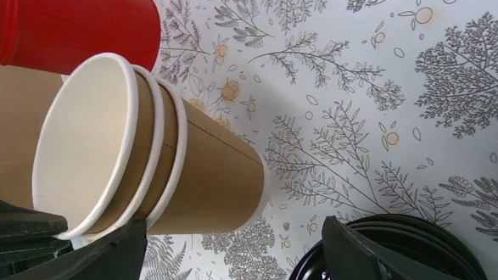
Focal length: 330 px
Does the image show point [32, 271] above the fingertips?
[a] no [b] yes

[a]

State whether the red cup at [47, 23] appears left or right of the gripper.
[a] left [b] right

[a]

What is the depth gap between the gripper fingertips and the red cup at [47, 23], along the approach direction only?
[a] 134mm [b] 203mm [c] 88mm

[b]

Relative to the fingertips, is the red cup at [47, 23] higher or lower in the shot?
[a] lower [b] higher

[b]

